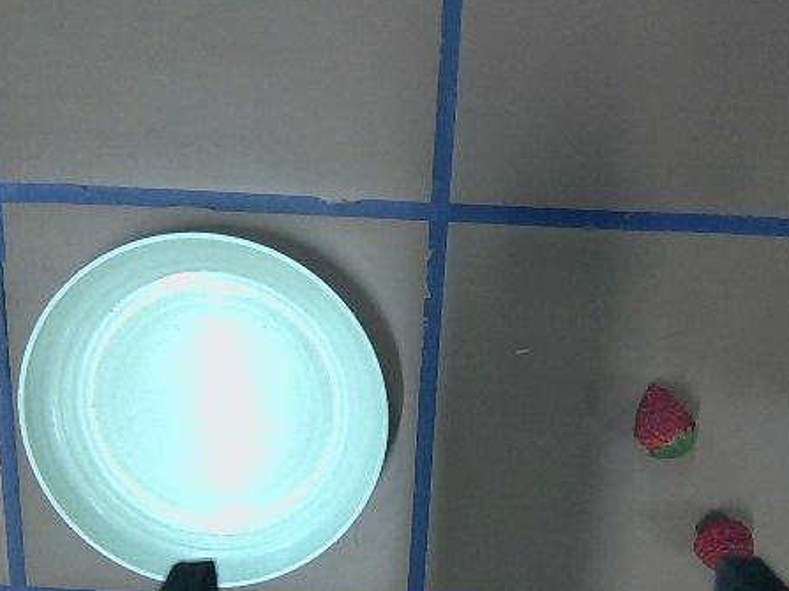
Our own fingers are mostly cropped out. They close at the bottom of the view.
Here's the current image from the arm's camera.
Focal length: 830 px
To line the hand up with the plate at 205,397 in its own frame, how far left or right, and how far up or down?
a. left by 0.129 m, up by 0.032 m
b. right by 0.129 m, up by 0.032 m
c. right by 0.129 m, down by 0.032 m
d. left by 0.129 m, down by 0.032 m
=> d.
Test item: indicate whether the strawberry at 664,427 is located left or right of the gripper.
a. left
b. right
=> b.
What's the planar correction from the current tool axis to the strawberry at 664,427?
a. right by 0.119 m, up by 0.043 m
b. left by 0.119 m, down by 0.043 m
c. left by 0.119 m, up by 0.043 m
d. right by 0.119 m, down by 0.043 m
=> d.
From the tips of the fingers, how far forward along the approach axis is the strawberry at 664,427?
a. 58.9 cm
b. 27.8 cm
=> b.
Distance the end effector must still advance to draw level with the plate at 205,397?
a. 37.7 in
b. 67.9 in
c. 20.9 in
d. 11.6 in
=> d.
